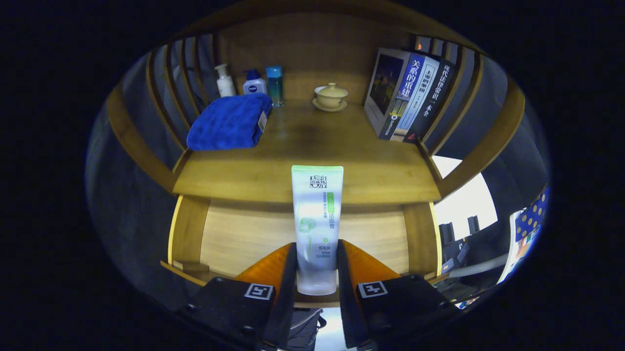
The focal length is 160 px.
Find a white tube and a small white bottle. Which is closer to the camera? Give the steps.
White tube: pixel (318, 181), depth ≈ 12.9 cm
Small white bottle: pixel (224, 82), depth ≈ 32.3 cm
Comparison: 12.9 < 32.3
Closer to the camera: white tube
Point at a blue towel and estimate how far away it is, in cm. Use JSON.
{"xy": [224, 128], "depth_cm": 28.9}
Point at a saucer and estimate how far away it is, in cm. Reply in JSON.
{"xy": [343, 104], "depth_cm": 41.5}
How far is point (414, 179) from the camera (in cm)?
30.4
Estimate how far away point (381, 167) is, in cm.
31.8
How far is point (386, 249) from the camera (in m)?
0.333
